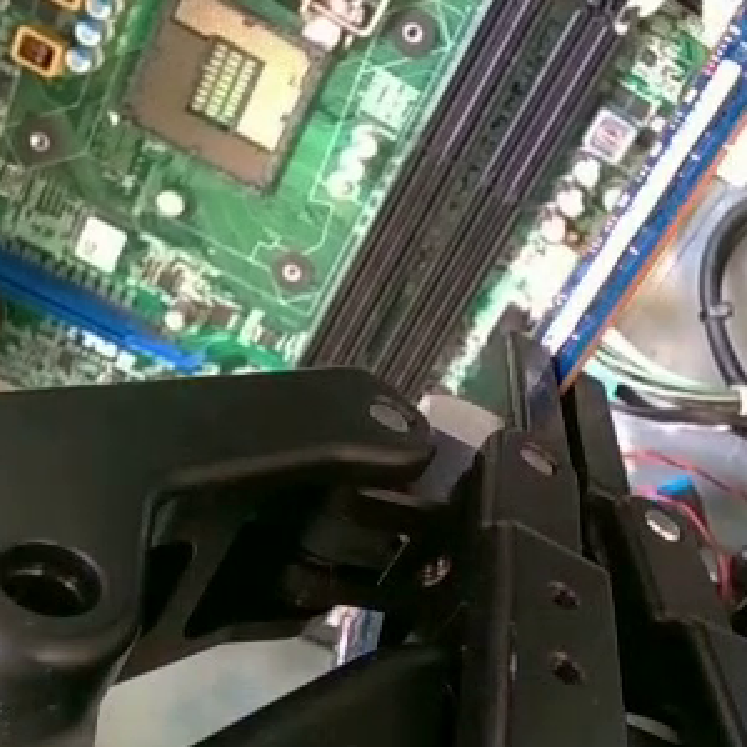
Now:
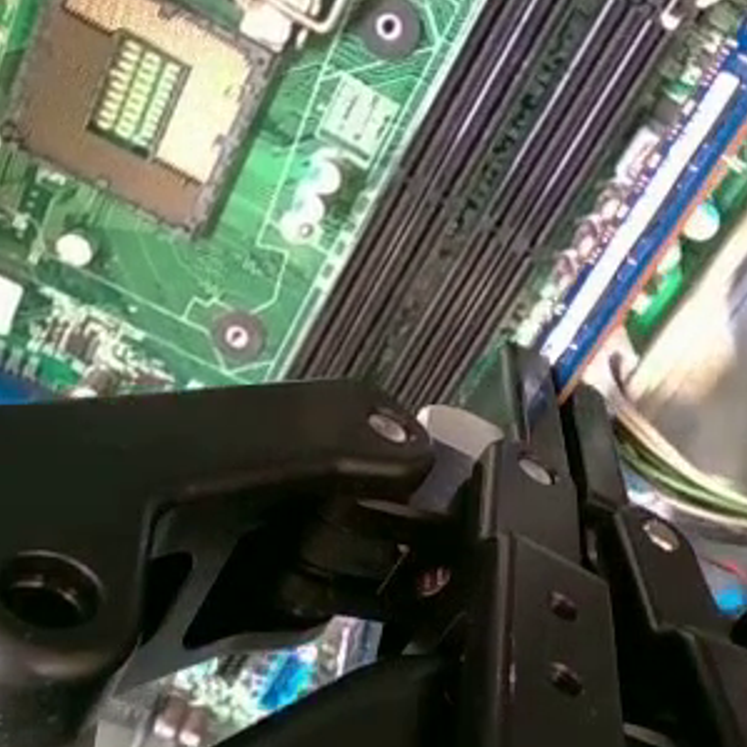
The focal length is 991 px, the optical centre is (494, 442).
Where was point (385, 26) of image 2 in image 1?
[410, 32]
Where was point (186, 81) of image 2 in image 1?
[260, 73]
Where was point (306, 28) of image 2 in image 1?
[351, 34]
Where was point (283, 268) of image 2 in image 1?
[329, 218]
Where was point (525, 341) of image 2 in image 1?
[515, 275]
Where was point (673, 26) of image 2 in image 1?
[622, 31]
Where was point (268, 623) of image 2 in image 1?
on the gripper
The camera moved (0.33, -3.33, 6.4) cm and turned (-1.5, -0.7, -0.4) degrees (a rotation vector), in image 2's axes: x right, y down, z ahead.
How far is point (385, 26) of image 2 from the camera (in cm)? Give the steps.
In image 1: (410, 32)
Lens distortion: small
Without the rotation = (410, 32) rotated by (1.5, 0.7, 0.4) degrees = (424, 1)
Shift in x = 424 − 385 = 39 px
Pixels from centre = 424 − 494 = -70 px
Depth = (focal length × move right − pixels from centre × move ahead) ÷ shift = (991 × 0.33 − (-70) × 6.4) ÷ 39 = (327.03 − (-448)) ÷ 39 = 775.03 ÷ 39 = 19.9 cm
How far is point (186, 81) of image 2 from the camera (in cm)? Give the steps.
In image 1: (260, 73)
Lens distortion: small
Without the rotation = (260, 73) rotated by (1.5, 0.7, 0.4) degrees = (273, 43)
Shift in x = 273 − 186 = 87 px
Pixels from centre = 273 − 494 = -221 px
Depth = (focal length × move right − pixels from centre × move ahead) ÷ shift = (991 × 0.33 − (-221) × 6.4) ÷ 87 = (327.03 − (-1414.4)) ÷ 87 = 1741.43 ÷ 87 = 20.0 cm
